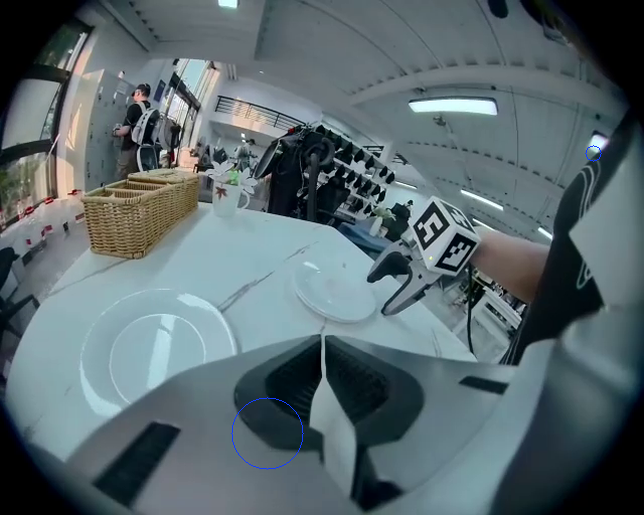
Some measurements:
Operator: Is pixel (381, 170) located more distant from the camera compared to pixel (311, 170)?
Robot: yes
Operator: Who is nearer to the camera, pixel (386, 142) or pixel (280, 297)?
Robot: pixel (280, 297)
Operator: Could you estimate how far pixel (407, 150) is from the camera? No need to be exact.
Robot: 3.2 metres
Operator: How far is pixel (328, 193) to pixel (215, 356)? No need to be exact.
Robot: 2.3 metres
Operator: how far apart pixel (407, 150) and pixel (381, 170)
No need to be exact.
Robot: 1.5 metres
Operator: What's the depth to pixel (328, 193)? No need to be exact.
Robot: 2.1 metres
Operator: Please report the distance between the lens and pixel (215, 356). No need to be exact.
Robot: 0.1 metres
